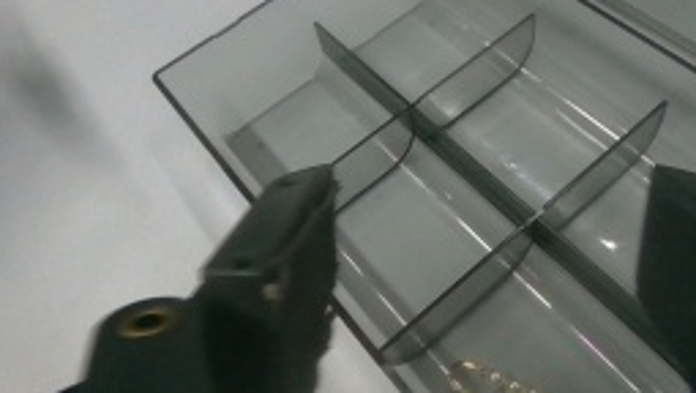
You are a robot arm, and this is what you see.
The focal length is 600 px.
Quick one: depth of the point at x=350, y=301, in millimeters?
~197 millimeters
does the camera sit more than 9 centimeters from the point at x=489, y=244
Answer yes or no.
Yes
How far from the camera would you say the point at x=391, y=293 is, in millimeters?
~195 millimeters
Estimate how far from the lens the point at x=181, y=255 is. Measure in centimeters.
~22.5 centimeters
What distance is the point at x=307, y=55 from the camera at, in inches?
~9.5 inches
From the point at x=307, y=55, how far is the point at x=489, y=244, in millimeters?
~107 millimeters
